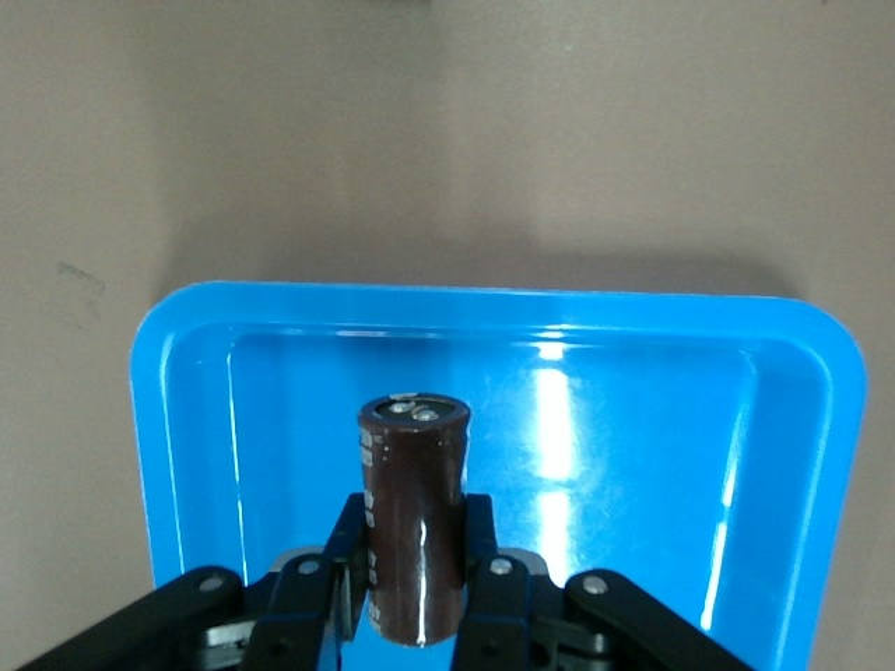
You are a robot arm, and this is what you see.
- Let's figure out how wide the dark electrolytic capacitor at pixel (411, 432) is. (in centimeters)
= 2.4
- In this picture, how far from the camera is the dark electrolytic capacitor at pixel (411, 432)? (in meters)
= 0.131
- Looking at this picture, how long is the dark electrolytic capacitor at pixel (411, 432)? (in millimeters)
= 64
